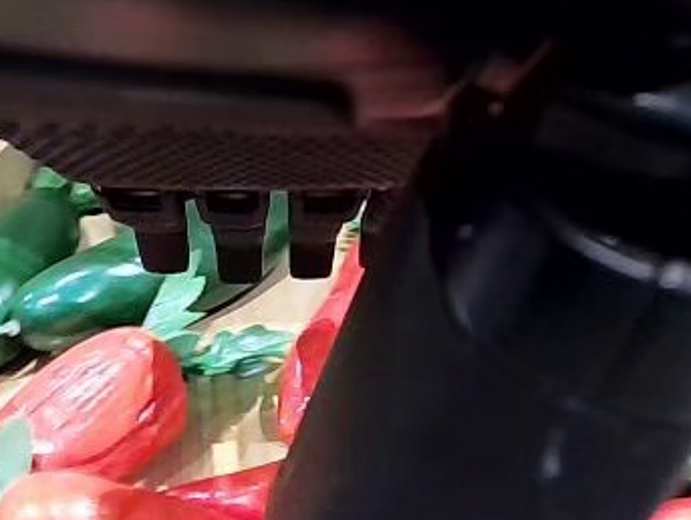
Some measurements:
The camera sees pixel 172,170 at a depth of 0.083m.
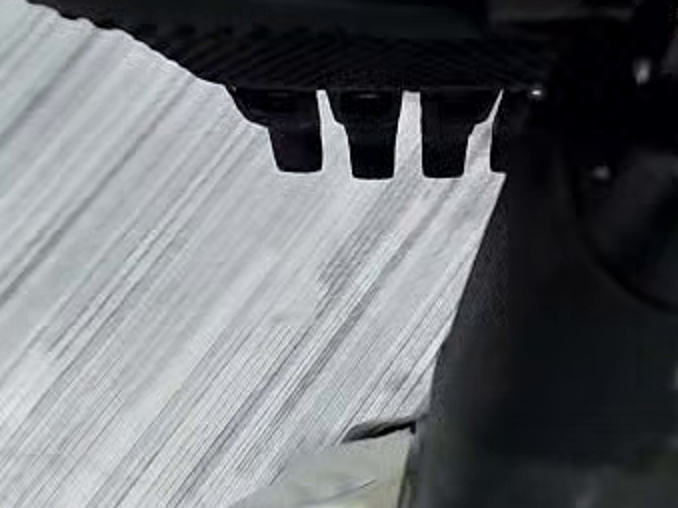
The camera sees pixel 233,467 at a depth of 0.606m.
